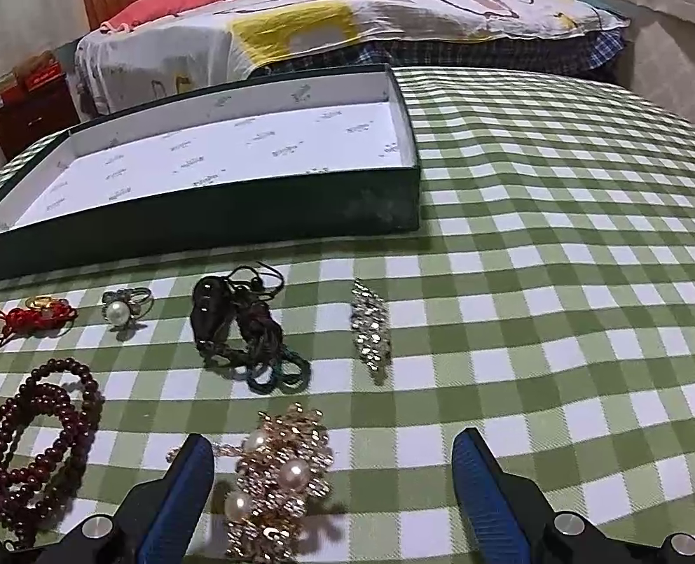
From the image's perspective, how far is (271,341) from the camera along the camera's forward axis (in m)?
0.154

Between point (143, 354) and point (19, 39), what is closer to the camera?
point (143, 354)

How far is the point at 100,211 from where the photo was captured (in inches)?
7.66

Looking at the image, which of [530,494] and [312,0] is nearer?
[530,494]

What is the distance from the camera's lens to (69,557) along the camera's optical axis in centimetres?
5.5

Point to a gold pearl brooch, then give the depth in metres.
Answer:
(277, 483), 0.109 metres

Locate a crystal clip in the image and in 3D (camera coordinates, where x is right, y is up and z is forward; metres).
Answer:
(372, 329), at (0.009, -0.017, 0.158)

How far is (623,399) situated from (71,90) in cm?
272.1

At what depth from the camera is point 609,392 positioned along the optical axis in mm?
130

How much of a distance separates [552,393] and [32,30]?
2.682 metres

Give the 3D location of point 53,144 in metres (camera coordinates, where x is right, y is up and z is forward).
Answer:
(-0.290, 0.148, 0.343)

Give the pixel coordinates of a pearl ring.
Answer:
(123,306)

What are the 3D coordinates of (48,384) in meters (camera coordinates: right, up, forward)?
(-0.127, -0.040, 0.147)

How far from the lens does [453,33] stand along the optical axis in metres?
0.761

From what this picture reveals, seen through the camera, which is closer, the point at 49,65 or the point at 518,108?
the point at 518,108

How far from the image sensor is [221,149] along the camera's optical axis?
31.6 cm

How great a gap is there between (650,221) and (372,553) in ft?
0.758

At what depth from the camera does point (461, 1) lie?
86.4cm

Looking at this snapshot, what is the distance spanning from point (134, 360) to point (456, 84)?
43.4 cm

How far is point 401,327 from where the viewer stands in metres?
0.164
